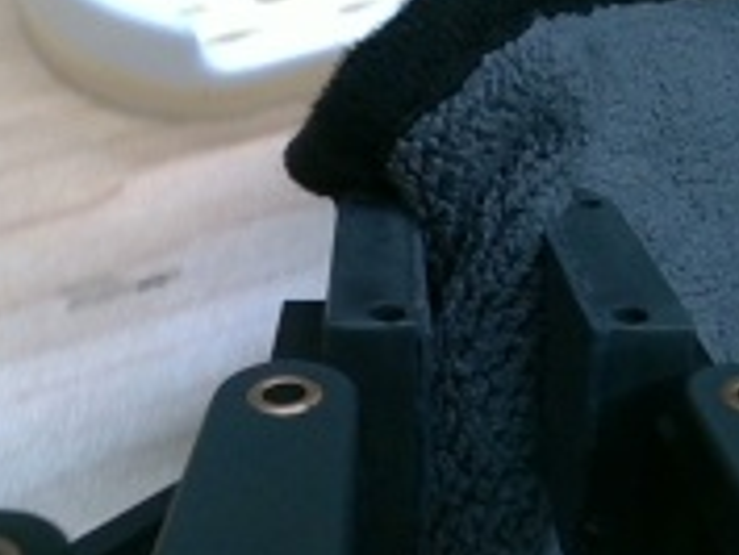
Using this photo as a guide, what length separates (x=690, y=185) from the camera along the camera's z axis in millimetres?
113

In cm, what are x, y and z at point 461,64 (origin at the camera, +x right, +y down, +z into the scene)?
(1.0, -2.3, 9.5)

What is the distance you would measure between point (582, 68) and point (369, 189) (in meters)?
0.028

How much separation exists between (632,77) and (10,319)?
104 mm

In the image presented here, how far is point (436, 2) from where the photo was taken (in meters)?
0.095

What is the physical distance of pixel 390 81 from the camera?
0.094 m

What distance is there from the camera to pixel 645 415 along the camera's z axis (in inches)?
3.05

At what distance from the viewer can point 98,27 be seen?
0.160 metres

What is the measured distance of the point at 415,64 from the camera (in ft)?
0.310

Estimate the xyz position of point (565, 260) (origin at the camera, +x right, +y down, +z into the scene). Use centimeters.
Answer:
(1.9, -0.2, 8.7)

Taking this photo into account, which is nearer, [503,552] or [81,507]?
[503,552]

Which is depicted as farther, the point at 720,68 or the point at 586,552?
the point at 720,68

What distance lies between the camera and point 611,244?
89 millimetres

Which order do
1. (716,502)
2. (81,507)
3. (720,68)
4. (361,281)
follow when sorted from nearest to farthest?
(716,502), (361,281), (720,68), (81,507)

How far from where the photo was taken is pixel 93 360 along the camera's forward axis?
14.8cm

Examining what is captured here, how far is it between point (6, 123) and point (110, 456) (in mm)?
70

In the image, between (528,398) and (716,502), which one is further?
(528,398)

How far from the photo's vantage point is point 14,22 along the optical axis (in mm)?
183

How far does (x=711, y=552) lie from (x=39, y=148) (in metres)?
0.139

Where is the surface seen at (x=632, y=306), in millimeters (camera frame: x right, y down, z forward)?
(23, 2, 79)

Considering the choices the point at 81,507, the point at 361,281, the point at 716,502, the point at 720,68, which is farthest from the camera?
the point at 81,507

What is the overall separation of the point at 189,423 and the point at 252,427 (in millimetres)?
81
